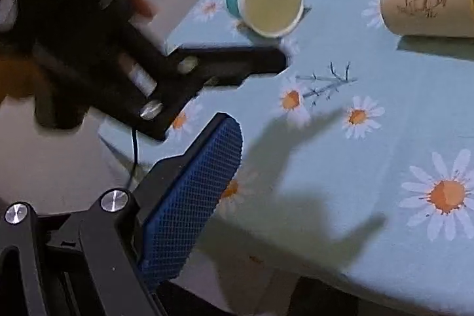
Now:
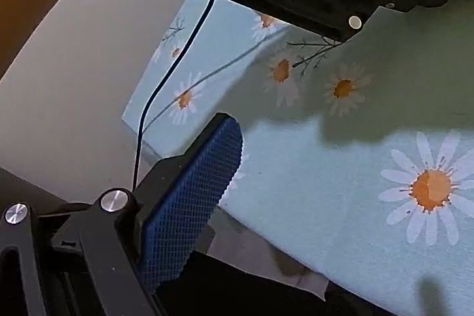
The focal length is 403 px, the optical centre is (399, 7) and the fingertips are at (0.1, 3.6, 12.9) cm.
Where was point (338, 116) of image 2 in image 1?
[354, 139]
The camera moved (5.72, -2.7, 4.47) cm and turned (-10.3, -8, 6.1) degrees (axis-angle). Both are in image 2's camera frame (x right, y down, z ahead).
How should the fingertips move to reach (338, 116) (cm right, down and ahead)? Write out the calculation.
Same point in image 1: (354, 139)
Lens distortion: small
Without the rotation = (354, 139) rotated by (10.3, 8, -6.1) degrees = (421, 63)
Shift in x = 421 - 338 = 83 px
Pixels from centre = 421 - 399 = 22 px
Depth = (focal length * move right - pixels from centre * move ahead) / shift = (403 * 5.72 - 22 * 4.47) / 83 = (2305.16 - 98.34) / 83 = 2206.82 / 83 = 26.6 cm
Right of the camera: about -4.2 cm
Down from the camera: about 7.4 cm
From the fingertips = (right, down, depth) - fingertips = (-4.2, 7.4, 26.6) - (0.1, 3.6, 12.9) = (-4.3, 3.8, 13.7) cm
Would the fingertips close on that exact spot? no
